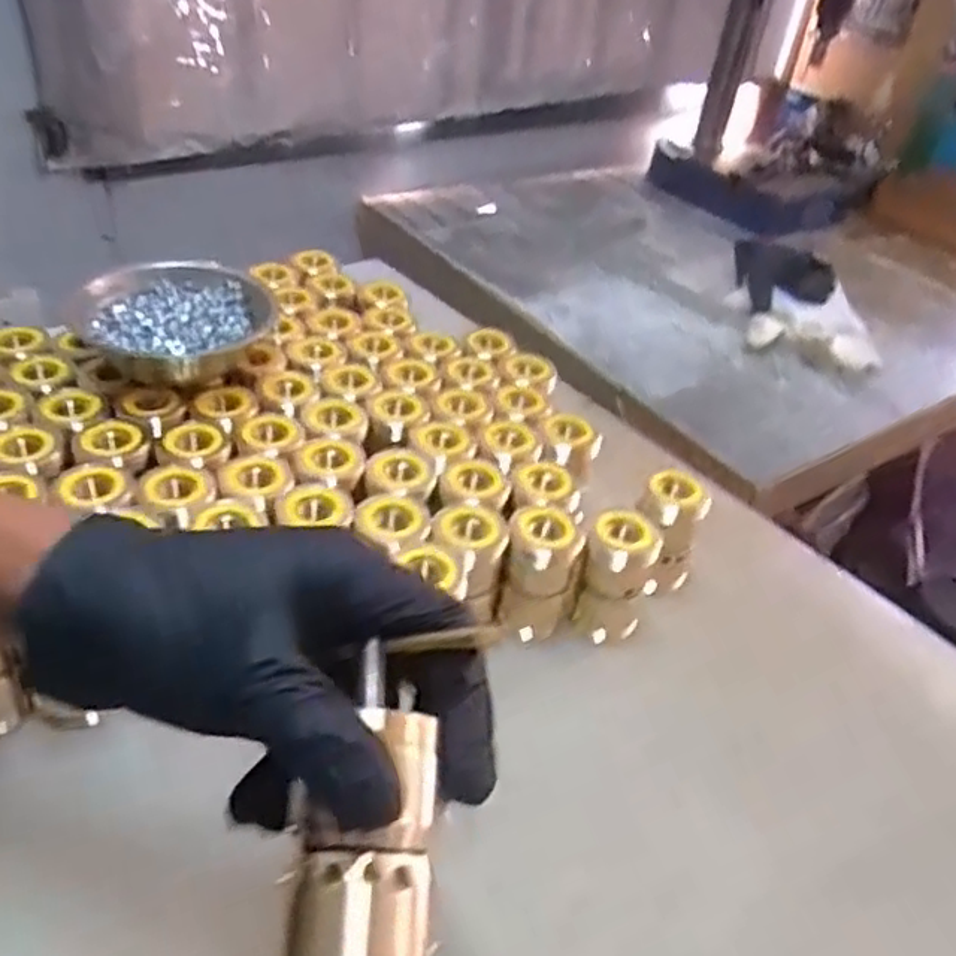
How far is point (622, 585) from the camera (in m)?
0.469
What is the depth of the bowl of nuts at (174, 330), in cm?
54.5
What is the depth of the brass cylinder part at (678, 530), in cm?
52.2
